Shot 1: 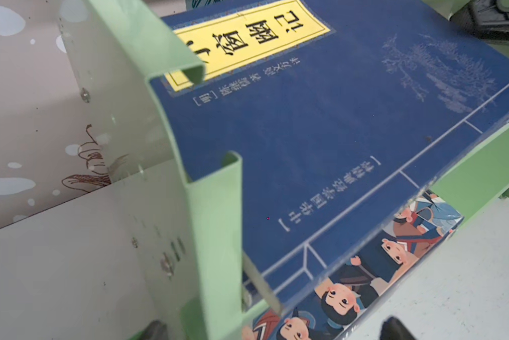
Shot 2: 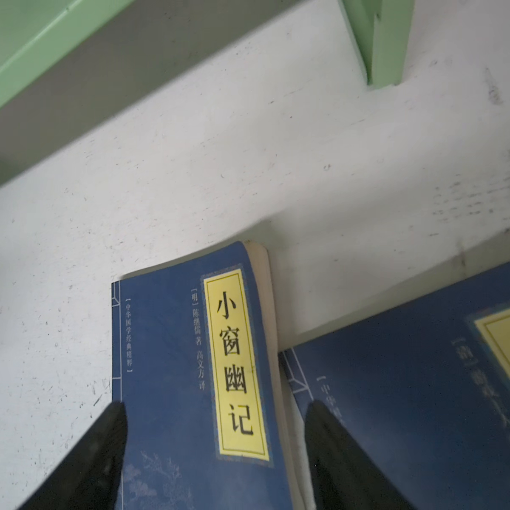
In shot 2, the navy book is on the left.
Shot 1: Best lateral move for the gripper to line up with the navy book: right.
